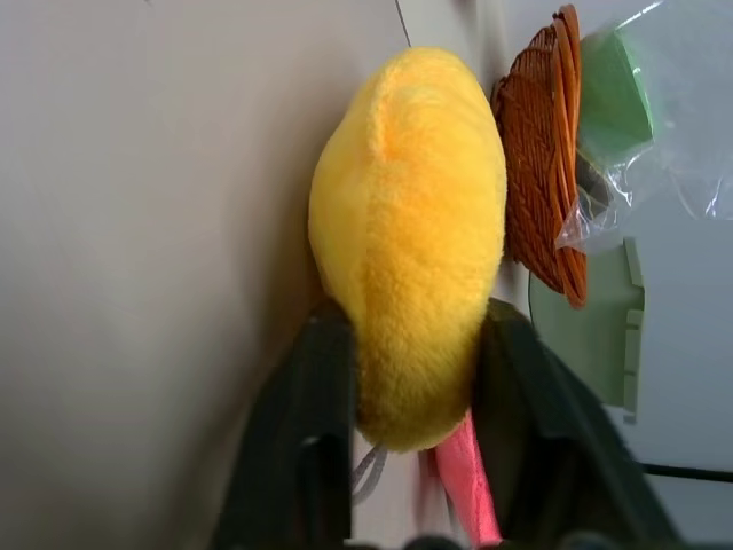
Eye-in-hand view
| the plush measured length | 8.6 centimetres |
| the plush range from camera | 7.7 centimetres |
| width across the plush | 4.0 centimetres |
